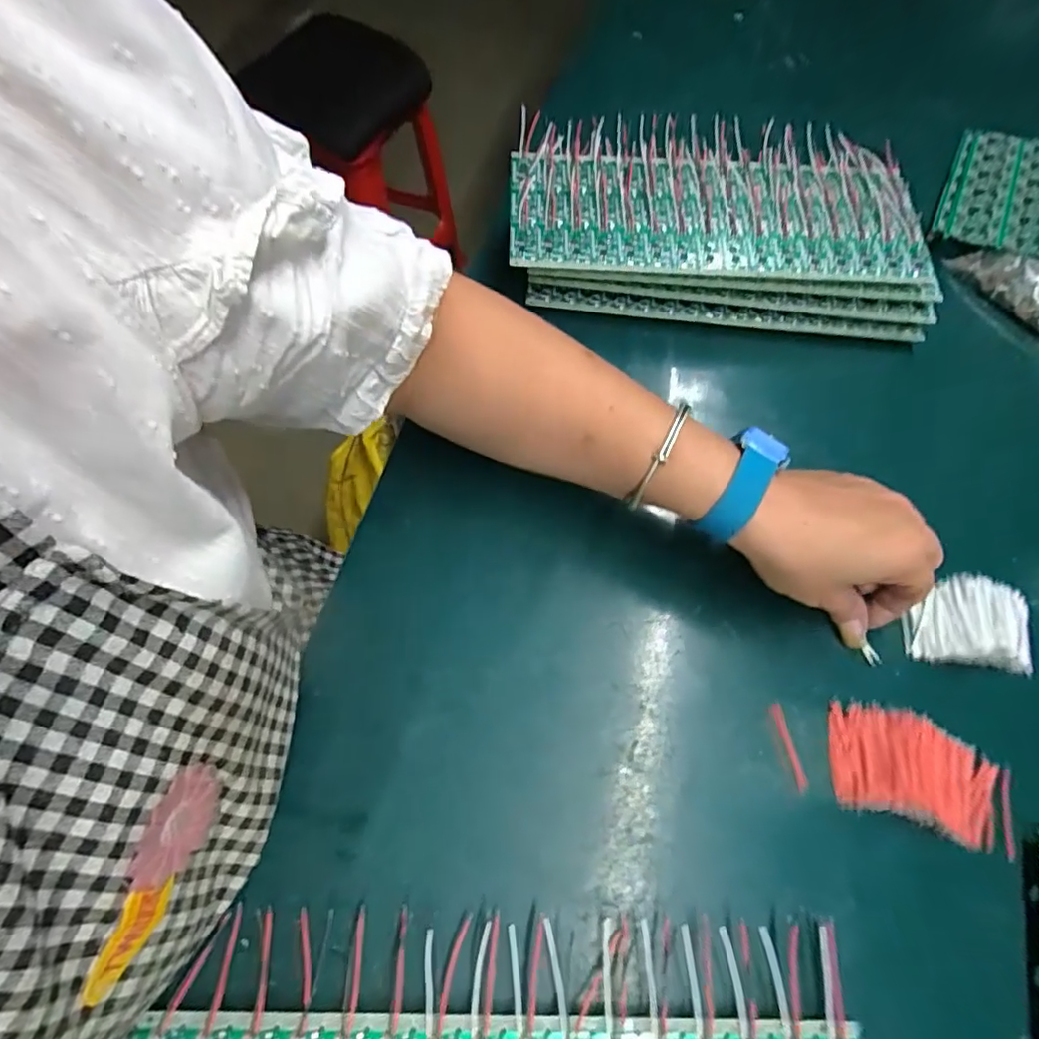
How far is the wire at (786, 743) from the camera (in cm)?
30.8
